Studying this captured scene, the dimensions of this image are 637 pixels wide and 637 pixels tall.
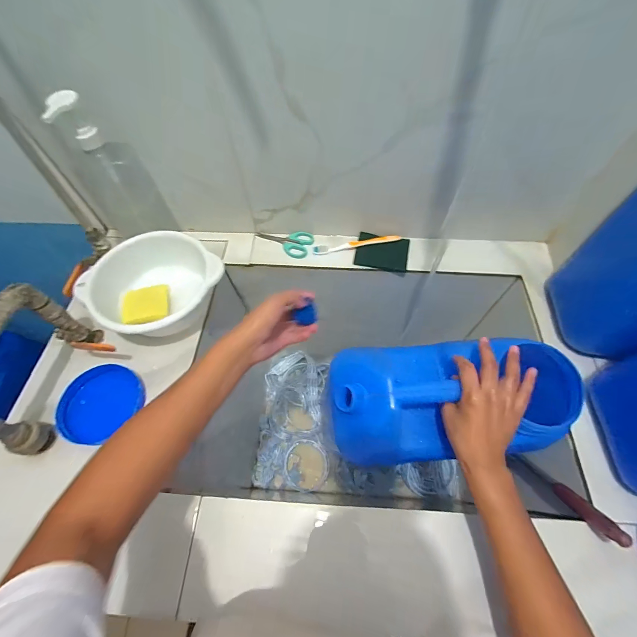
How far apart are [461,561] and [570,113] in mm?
678

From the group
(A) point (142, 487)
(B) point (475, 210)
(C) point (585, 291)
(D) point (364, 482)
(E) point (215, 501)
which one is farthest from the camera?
(D) point (364, 482)

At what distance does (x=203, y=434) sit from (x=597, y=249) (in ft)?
2.744

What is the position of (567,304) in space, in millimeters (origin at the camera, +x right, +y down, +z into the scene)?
(401, -23, 510)

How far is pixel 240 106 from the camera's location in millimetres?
477

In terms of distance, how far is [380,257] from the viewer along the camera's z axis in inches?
24.99

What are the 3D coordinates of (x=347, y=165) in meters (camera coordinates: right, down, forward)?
(0.049, -0.257, 0.540)

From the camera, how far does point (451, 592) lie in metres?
0.375

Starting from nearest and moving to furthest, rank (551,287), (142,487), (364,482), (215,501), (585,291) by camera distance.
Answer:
(142,487) → (215,501) → (585,291) → (551,287) → (364,482)

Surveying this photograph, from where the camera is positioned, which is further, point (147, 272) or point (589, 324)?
point (147, 272)

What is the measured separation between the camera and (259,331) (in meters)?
0.381

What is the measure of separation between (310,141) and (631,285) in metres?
0.498

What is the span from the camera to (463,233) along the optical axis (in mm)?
679

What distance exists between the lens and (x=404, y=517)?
1.312ft

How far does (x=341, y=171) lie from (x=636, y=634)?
29.09 inches

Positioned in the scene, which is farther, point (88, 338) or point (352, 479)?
point (352, 479)

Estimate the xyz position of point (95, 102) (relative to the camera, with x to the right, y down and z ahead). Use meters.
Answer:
(-0.332, -0.321, 0.482)

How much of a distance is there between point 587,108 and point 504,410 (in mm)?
491

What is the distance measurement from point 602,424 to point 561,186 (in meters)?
0.394

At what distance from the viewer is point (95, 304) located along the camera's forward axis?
1.756 ft

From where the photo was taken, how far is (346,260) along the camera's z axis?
0.632 metres

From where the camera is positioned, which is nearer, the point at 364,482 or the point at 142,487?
the point at 142,487

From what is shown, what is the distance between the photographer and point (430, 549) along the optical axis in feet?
1.282
